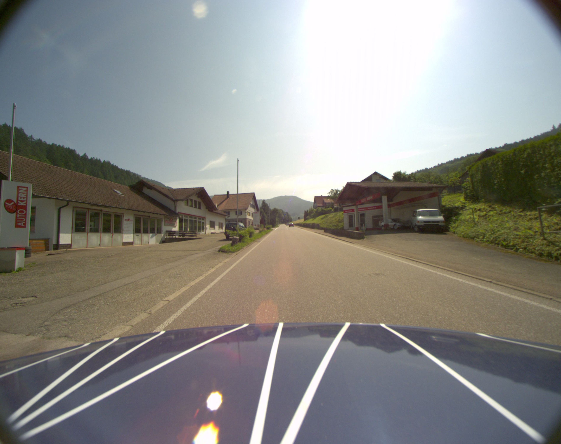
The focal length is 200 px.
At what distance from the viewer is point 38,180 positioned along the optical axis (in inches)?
552

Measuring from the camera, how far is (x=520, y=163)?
10369 millimetres

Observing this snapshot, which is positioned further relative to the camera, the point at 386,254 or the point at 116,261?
the point at 116,261

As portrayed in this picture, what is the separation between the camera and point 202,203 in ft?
108

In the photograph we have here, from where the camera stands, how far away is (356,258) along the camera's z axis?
8749 millimetres

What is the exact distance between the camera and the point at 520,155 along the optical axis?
10.4 metres

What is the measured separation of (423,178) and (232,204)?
5470cm

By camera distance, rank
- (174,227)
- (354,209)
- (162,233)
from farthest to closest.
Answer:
1. (354,209)
2. (174,227)
3. (162,233)

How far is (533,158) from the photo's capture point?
30.7 ft

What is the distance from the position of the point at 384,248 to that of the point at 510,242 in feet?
16.8

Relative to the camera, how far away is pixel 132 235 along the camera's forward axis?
19380 millimetres

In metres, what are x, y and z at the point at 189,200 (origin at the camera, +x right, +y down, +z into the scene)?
(-13.71, -3.46, 29.36)

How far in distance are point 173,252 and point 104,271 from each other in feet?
16.6

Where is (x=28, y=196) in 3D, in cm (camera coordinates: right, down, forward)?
(-1005, -108, 783)

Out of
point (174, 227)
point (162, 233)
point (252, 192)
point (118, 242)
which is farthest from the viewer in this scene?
point (252, 192)

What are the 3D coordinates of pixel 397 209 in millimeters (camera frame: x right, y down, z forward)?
(14922, -1856, 25381)

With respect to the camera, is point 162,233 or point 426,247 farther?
point 162,233

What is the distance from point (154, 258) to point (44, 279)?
12.8 feet

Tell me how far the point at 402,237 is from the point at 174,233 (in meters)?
24.0

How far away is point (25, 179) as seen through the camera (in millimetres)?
13135

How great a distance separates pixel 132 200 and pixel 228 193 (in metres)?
41.3

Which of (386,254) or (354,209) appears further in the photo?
(354,209)

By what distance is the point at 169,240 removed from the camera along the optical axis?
78.4ft
